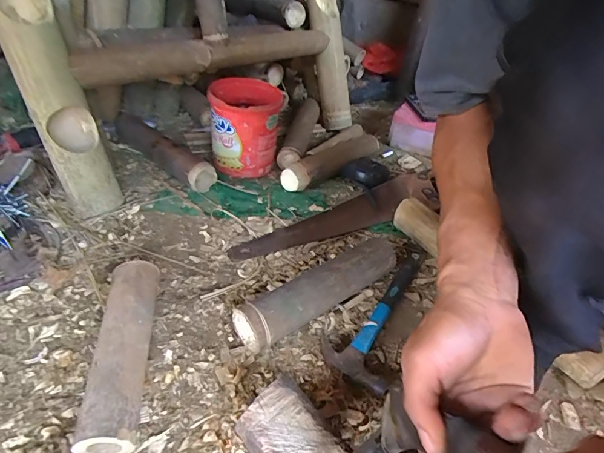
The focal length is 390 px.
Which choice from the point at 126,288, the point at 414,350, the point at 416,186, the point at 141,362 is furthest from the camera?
the point at 416,186

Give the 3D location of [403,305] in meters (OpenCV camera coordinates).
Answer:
(0.152, 0.118, 0.582)

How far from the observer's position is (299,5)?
0.909m

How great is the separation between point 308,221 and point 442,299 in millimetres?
426

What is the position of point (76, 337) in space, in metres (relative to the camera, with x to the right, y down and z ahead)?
(-0.273, 0.135, 0.474)

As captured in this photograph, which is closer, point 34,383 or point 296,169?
point 34,383

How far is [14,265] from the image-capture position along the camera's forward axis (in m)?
0.519

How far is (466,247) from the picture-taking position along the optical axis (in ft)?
0.984

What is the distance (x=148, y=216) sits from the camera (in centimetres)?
66.4

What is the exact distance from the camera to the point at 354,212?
724 mm

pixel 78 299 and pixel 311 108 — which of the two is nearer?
pixel 78 299

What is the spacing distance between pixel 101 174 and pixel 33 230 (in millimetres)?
132

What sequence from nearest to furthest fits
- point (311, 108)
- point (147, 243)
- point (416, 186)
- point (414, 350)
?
point (414, 350)
point (147, 243)
point (416, 186)
point (311, 108)

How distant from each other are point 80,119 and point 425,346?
22.54 inches

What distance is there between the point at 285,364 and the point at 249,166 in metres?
0.426

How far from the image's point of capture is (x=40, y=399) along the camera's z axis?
0.417 meters

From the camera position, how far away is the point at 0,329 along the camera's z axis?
472mm

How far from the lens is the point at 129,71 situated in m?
0.620

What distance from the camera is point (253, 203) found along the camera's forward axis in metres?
0.699

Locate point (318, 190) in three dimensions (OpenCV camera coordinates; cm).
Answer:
(3.2, -7.1, 77.2)

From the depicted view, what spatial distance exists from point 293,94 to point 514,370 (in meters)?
1.043

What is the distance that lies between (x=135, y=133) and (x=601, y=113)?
728 mm

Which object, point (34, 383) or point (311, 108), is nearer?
point (34, 383)
